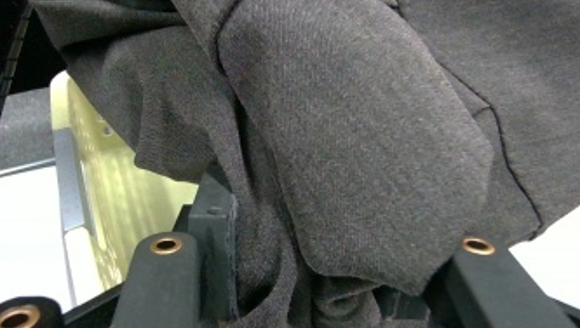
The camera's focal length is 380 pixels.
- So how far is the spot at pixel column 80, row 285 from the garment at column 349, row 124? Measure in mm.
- Close to 156 mm.
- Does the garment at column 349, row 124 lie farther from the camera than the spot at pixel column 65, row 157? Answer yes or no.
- No
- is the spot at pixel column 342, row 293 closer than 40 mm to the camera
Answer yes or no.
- No
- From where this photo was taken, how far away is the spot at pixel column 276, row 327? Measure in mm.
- About 81 mm from the camera.
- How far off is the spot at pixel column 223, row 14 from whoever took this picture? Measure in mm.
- Roughly 74 mm.
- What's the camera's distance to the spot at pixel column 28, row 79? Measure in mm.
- Approximately 1123 mm.
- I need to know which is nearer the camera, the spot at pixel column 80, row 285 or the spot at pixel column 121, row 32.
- The spot at pixel column 121, row 32 is in front.
